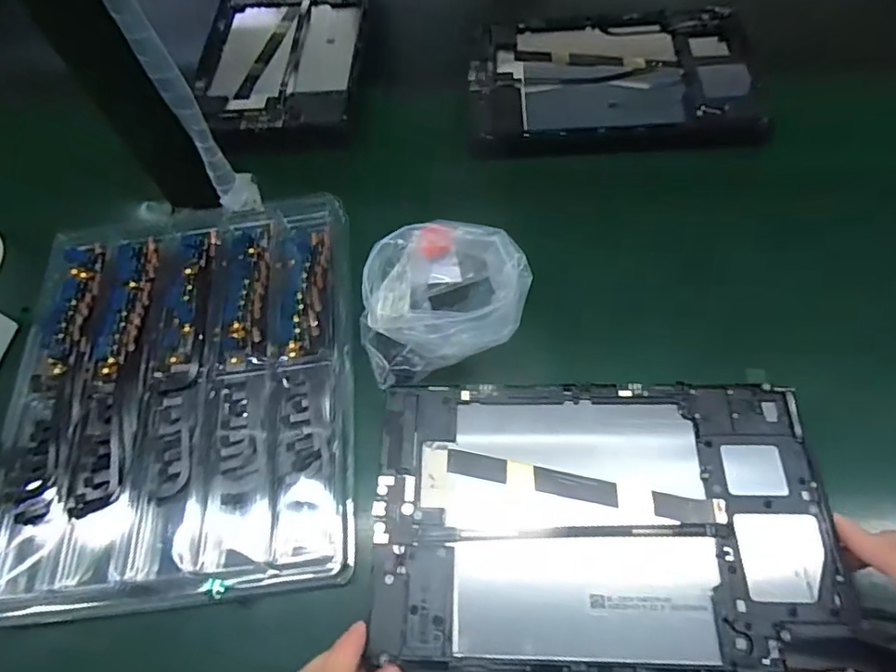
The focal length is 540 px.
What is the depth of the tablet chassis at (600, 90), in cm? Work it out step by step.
Endpoints: (467, 88), (753, 71)
True size ≈ 24.5 cm
Size in the image = √((753 − 467)² + (88 − 71)²) = 287 px
Depth = focal length × true size ÷ size in the image = 540 × 24.5 ÷ 287 = 46.1 cm
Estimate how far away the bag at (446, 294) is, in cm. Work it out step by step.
Endpoints: (361, 285), (531, 284)
True size ≈ 11.2 cm
Size in the image = √((531 − 361)² + (285 − 284)²) = 170 px
Depth = focal length × true size ÷ size in the image = 540 × 11.2 ÷ 170 = 35.6 cm
